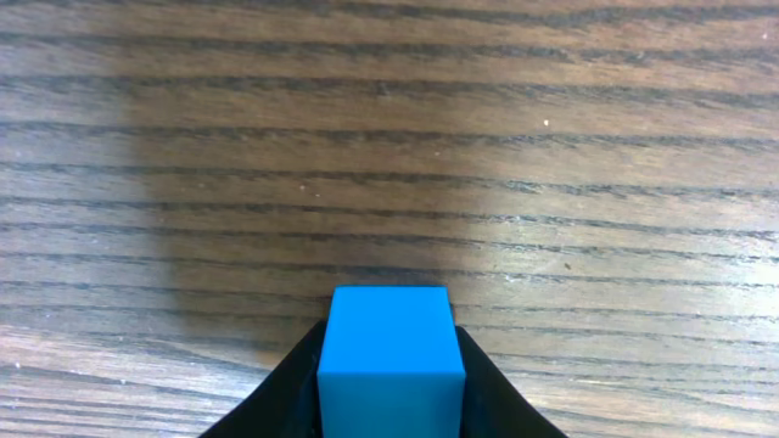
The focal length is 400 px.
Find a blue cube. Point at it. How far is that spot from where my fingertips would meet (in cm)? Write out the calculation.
Where the fingertips would meet: at (391, 341), depth ≈ 9.8 cm
Blue cube: at (391, 375), depth ≈ 7.2 cm
Ahead = object depth - fingertip depth = 7.2 - 9.8 = -2.6 cm
Right of the fingertips ≈ 0.0 cm
Down from the fingertips ≈ -0.1 cm
Distance = sqrt(ahead^2 + right^2 + down^2) = sqrt((-2.6)^2 + 0.0^2 + (-0.1)^2) = 2.6 cm
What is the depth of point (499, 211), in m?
0.088
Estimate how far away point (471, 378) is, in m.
0.074
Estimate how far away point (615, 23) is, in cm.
7.4
